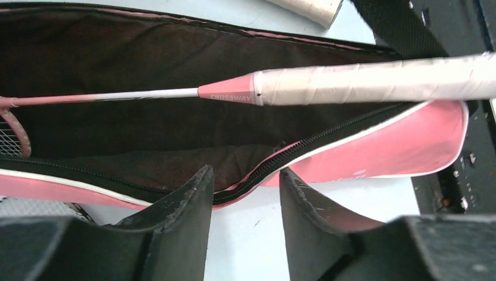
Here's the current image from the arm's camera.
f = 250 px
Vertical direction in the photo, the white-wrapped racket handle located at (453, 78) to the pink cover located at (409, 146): down.
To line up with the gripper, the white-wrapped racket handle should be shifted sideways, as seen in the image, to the left.
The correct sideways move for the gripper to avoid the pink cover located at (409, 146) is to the left.
